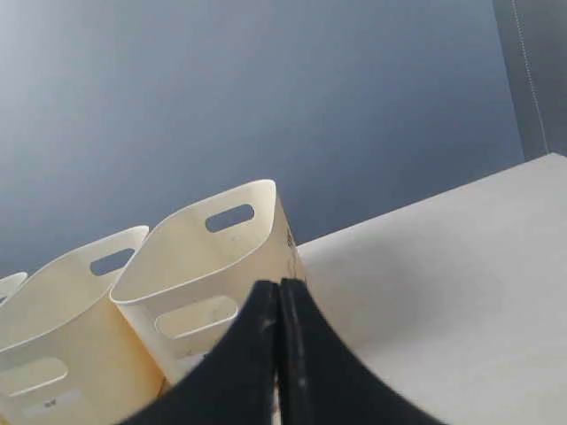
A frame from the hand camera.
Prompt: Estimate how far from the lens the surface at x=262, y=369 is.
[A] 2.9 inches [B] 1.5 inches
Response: [A] 2.9 inches

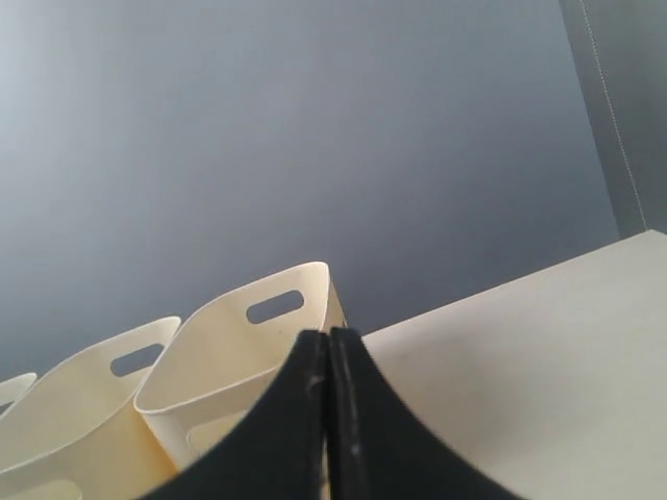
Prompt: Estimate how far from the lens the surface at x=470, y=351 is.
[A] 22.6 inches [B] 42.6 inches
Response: [A] 22.6 inches

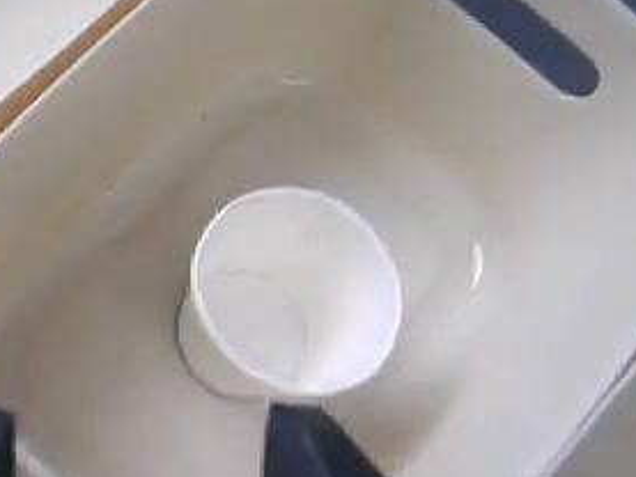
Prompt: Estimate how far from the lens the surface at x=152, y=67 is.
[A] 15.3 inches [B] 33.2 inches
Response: [A] 15.3 inches

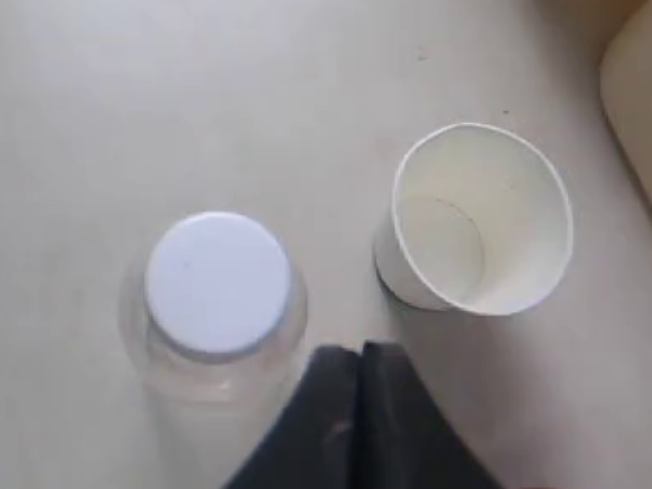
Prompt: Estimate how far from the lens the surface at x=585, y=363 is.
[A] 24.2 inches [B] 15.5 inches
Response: [B] 15.5 inches

